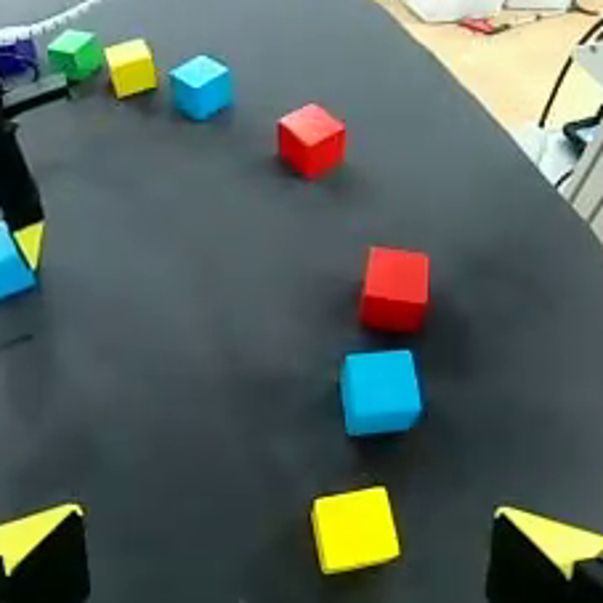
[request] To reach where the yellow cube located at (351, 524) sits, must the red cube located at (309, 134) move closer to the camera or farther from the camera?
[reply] closer
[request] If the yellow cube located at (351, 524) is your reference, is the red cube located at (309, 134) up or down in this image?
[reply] up
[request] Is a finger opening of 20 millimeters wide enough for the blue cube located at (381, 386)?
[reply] nope
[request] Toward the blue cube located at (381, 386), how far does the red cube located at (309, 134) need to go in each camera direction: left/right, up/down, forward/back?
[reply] 28 millimeters to the right / 139 millimeters down / 78 millimeters back
